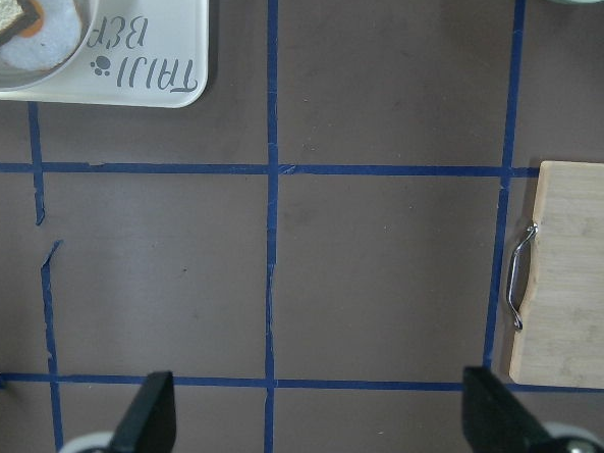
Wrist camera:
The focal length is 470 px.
gripper translation to the fried egg at (50,40): left 23.5 centimetres; up 18.6 centimetres; forward 31.8 centimetres
